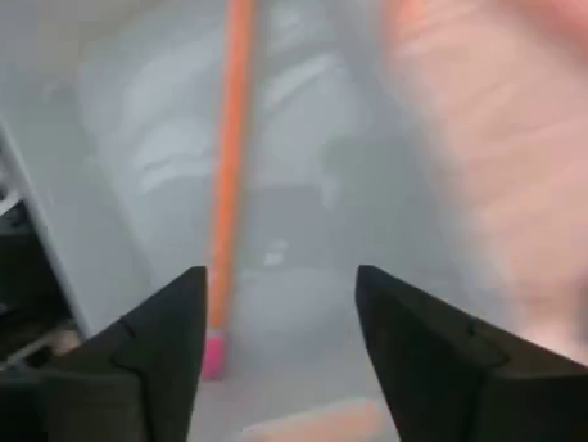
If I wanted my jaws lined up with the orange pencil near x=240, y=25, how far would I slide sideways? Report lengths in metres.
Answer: It's 0.013 metres to the left.
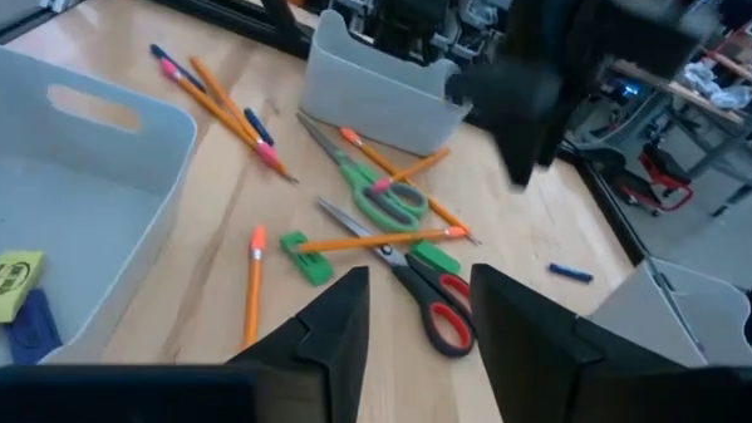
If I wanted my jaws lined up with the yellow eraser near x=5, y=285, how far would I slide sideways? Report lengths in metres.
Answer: It's 0.209 metres to the left.
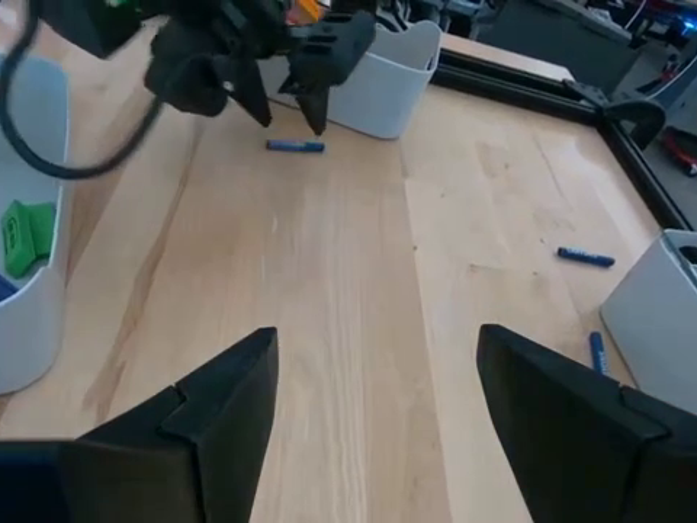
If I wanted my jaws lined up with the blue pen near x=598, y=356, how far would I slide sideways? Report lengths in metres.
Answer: It's 0.189 metres to the right.
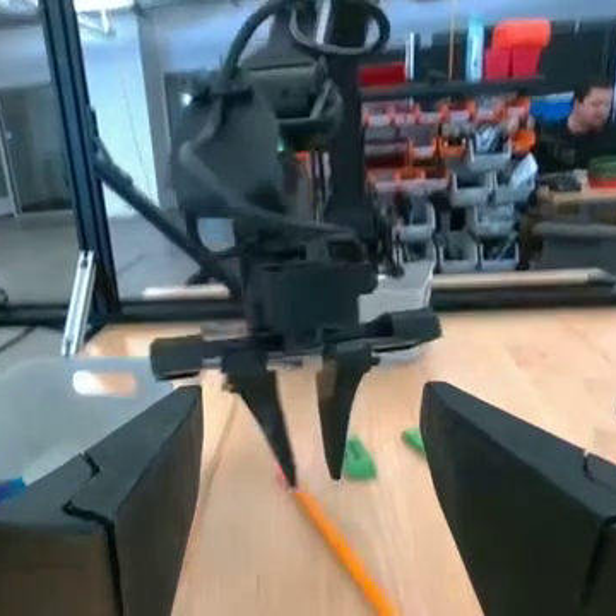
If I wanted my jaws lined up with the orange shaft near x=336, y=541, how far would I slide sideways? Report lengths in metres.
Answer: It's 0.038 metres to the right.
